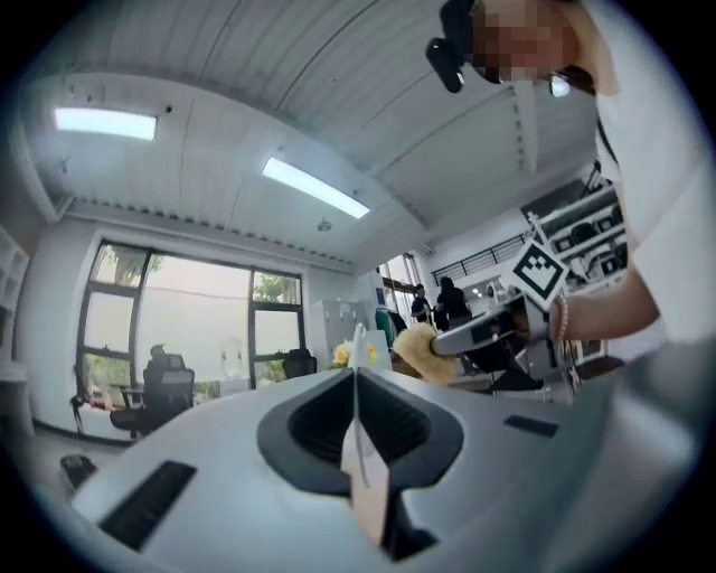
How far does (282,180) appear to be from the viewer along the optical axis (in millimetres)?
1301

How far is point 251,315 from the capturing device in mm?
2354

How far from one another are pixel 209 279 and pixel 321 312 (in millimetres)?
1822

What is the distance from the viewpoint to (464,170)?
1763 mm

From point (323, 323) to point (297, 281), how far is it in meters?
1.178

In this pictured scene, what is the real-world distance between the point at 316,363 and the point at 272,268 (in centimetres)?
178.6

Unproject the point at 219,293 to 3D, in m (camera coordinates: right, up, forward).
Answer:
(-2.052, -0.123, 2.153)

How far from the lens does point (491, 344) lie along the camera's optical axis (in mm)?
183

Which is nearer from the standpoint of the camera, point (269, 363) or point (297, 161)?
point (297, 161)

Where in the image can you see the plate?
(357, 365)

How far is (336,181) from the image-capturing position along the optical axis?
1.814 meters

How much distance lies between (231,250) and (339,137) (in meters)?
2.152

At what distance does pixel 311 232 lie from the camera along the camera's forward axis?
2623 mm

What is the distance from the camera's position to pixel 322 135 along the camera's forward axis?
50.22 inches

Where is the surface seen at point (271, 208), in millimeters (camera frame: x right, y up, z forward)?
(-1119, 1025, 1998)

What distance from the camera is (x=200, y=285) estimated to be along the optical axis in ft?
6.491

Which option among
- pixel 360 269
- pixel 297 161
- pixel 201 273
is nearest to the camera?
pixel 297 161

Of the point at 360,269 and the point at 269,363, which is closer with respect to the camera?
the point at 269,363
